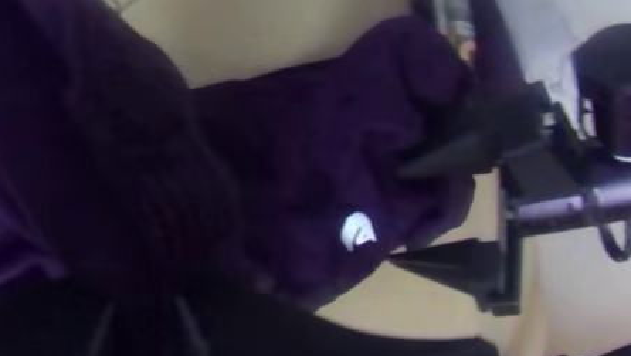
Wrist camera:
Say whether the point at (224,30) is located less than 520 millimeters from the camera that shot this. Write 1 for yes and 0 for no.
1
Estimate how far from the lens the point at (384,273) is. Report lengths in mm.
About 459 millimeters
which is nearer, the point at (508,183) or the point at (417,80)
The point at (508,183)
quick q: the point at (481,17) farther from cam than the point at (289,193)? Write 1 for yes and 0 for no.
1
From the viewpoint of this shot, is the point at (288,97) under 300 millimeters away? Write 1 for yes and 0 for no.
0
